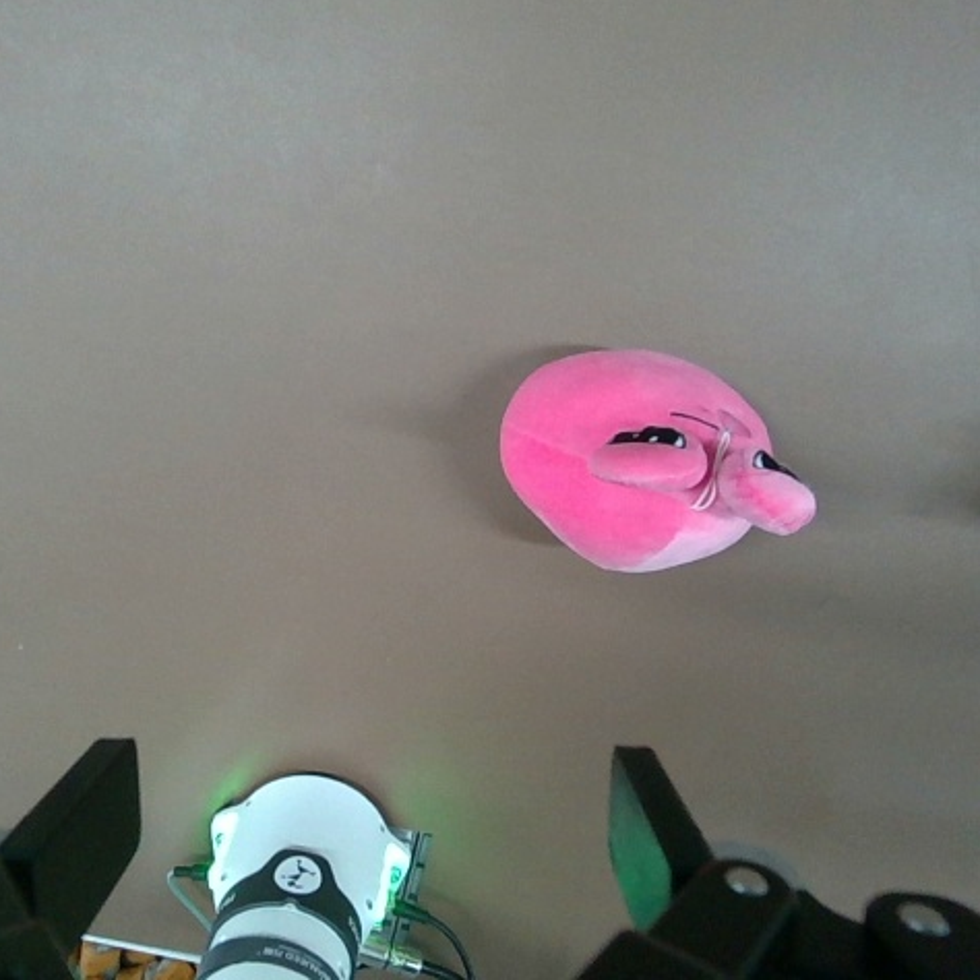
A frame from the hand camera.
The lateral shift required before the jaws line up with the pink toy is 5 inches to the right.
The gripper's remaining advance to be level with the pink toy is 11 inches.
